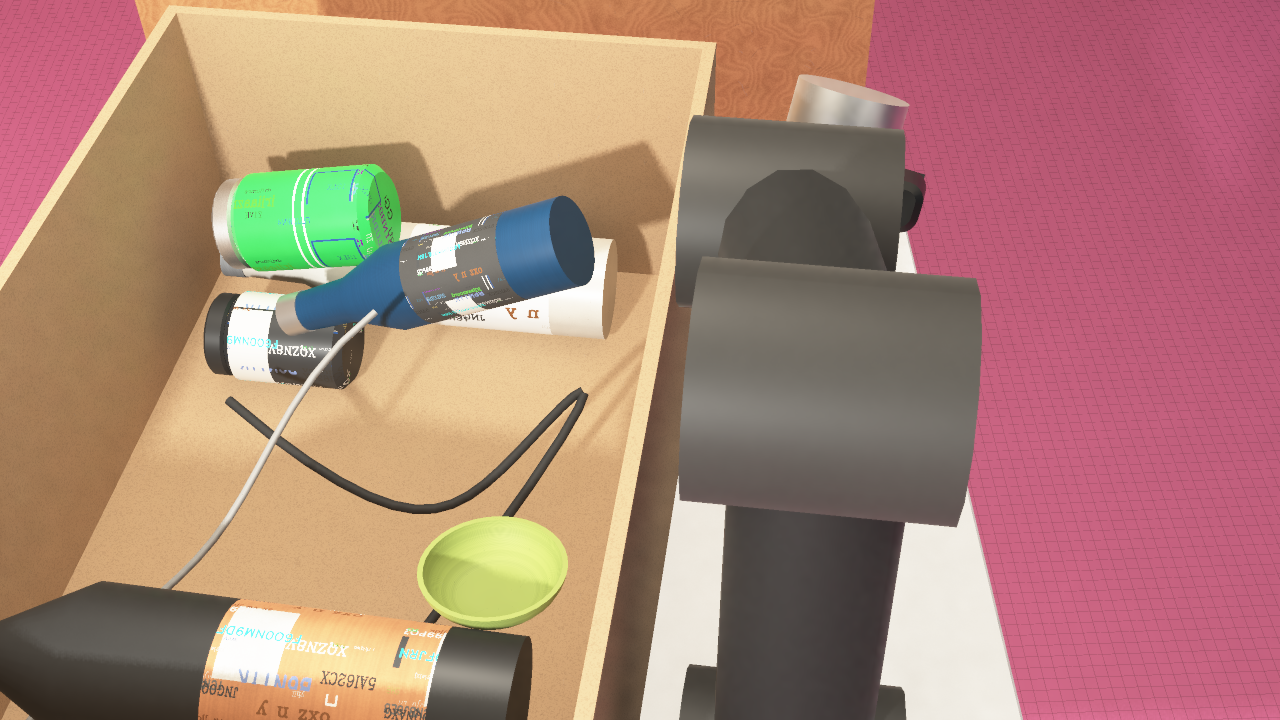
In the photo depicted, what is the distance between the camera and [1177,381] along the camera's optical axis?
196.9 cm

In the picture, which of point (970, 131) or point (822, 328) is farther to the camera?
point (970, 131)

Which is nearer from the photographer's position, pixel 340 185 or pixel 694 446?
pixel 694 446

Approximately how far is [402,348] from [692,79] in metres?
0.30

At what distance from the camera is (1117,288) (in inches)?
82.43

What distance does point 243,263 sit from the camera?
1.11 meters

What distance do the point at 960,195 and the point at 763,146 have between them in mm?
1511

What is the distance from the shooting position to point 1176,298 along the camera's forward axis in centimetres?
207.8

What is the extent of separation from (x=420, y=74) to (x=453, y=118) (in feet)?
0.14

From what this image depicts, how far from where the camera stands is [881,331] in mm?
592

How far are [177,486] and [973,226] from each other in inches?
55.57

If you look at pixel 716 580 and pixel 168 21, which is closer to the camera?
pixel 716 580

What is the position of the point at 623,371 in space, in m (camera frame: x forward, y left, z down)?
(1.139, 0.012, 0.009)

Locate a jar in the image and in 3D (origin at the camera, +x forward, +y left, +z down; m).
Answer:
[271, 352], at (1.089, 0.265, -0.005)

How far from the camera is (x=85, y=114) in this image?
7.890 feet

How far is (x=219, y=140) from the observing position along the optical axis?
1.18 meters

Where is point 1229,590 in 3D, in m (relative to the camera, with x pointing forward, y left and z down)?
(1.738, -0.676, 0.264)

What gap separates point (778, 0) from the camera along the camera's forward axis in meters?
1.43
